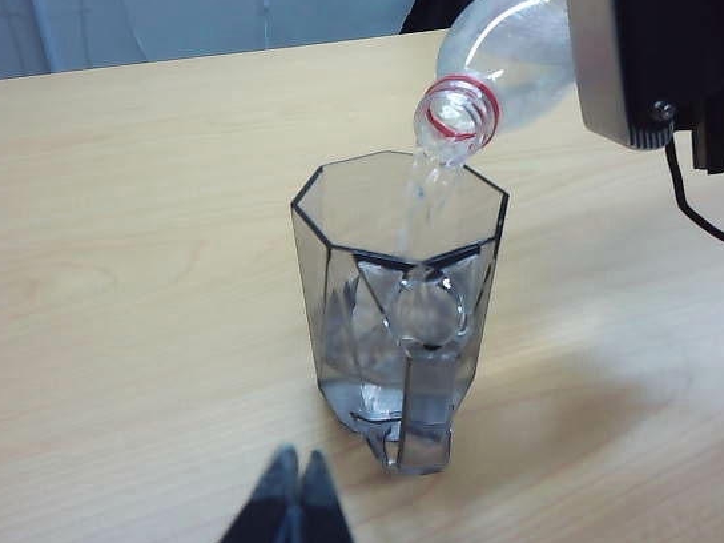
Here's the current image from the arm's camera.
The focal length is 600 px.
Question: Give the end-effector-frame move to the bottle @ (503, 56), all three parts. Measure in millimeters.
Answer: Right: 66 millimetres, up: 22 millimetres, forward: 185 millimetres.

